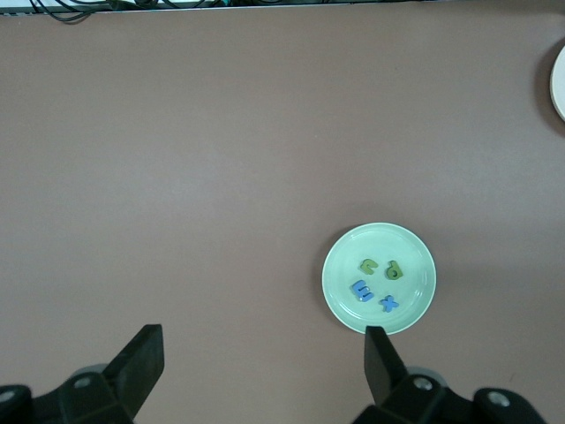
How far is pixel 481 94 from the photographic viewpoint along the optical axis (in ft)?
2.00

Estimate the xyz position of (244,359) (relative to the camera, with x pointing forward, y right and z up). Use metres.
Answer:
(0.632, -0.076, -0.265)

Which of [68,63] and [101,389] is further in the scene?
[68,63]

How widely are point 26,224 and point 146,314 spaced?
28.0 centimetres

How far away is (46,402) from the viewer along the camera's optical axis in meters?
0.10

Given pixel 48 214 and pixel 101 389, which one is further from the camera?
pixel 48 214

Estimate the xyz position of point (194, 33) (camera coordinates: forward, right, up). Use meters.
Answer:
(0.617, -0.165, 0.331)

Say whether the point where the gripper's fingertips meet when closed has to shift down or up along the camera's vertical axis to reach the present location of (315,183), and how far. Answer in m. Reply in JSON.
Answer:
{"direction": "up", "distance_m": 0.121}

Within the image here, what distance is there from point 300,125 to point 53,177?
1.529 feet

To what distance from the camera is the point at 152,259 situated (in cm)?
62.9

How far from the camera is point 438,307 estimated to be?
62.2 centimetres

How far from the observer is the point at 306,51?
0.61 meters

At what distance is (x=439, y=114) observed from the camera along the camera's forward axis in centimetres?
61.3

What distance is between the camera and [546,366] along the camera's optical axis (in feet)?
2.04

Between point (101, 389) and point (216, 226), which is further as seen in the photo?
point (216, 226)

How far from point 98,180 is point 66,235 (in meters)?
0.12

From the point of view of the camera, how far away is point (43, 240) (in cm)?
63.1

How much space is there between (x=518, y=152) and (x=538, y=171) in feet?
0.16

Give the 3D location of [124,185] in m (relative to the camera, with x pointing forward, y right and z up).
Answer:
(0.626, -0.295, 0.055)

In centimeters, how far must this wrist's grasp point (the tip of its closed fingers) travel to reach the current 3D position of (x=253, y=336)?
49.5

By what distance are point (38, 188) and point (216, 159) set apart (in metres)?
0.34

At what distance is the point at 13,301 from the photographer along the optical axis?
25.03 inches

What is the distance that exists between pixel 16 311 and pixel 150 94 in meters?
0.48

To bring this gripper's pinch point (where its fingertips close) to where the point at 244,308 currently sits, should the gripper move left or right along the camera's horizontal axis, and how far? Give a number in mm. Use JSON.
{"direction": "left", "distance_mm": 65}

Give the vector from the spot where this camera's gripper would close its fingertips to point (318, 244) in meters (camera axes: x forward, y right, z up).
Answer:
(0.459, 0.070, 0.011)
